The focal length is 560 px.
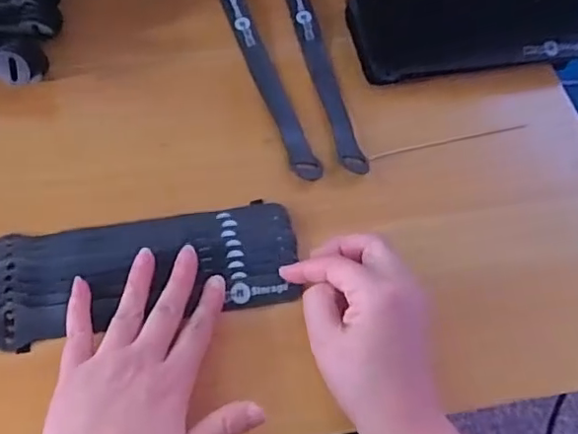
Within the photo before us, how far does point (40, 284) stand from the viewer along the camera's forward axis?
352 millimetres

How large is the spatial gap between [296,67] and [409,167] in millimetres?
129

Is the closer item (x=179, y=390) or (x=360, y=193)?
(x=179, y=390)

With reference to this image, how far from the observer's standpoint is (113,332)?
330 mm

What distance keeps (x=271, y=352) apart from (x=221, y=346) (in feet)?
0.106

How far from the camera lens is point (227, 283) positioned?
37.5 cm

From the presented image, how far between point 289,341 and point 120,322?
4.20 inches

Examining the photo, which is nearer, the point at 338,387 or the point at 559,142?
the point at 338,387

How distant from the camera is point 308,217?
1.405ft

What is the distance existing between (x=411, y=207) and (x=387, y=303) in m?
0.123

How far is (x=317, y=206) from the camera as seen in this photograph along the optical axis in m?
0.431

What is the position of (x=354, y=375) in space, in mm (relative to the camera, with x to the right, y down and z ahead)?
(35, 87, 324)

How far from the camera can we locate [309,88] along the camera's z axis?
0.468 metres

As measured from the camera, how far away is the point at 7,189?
1.430ft

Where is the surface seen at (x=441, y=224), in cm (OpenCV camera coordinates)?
(11.0, 0.5, 43.0)

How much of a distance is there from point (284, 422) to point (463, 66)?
1.077 feet

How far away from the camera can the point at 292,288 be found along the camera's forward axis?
38.0 centimetres

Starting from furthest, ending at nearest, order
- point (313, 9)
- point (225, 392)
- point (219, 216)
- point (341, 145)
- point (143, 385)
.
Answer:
point (313, 9) → point (341, 145) → point (219, 216) → point (225, 392) → point (143, 385)

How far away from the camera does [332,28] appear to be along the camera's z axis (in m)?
0.509

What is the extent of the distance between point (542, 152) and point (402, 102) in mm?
113

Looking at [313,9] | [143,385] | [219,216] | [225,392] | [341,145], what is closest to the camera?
[143,385]

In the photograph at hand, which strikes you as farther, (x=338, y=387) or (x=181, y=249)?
(x=181, y=249)

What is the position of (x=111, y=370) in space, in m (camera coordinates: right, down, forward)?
(-0.098, 0.084, 0.308)
